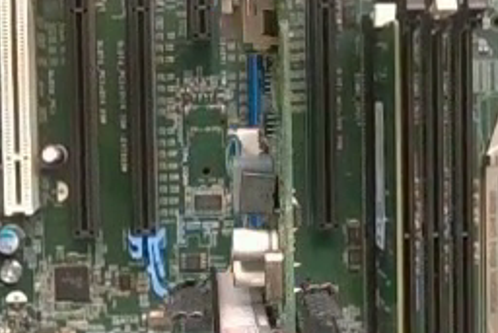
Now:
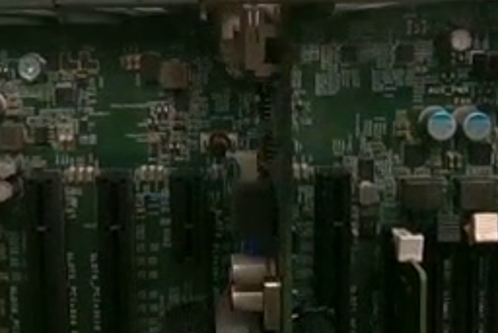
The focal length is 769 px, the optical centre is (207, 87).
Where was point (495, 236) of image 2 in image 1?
[453, 6]
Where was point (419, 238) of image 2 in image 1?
[391, 6]
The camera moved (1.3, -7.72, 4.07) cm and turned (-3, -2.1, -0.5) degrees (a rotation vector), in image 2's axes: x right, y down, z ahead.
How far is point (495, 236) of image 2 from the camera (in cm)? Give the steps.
In image 1: (453, 6)
Lens distortion: small
With the camera's turn undone = (453, 6) rotated by (3, 2.1, 0.5) degrees = (487, -34)
Disparity in y = -34 - 236 = -270 px
Pixels from centre = -34 - 87 = -121 px
Depth = (focal length × move down - pixels from centre × move ahead) / disparity = (769 × (-7.72) - (-121) × 4.07) / (-270) = (-5936.68 - (-492.47)) / (-270) = -5444.21 / (-270) = 20.2 cm
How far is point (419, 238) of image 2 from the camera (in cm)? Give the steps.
In image 1: (391, 6)
Lens distortion: small
With the camera's turn undone = (391, 6) rotated by (3, 2.1, 0.5) degrees = (423, -34)
Disparity in y = -34 - 238 = -272 px
Pixels from centre = -34 - 87 = -121 px
Depth = (focal length × move down - pixels from centre × move ahead) / disparity = (769 × (-7.72) - (-121) × 4.07) / (-272) = (-5936.68 - (-492.47)) / (-272) = -5444.21 / (-272) = 20.0 cm
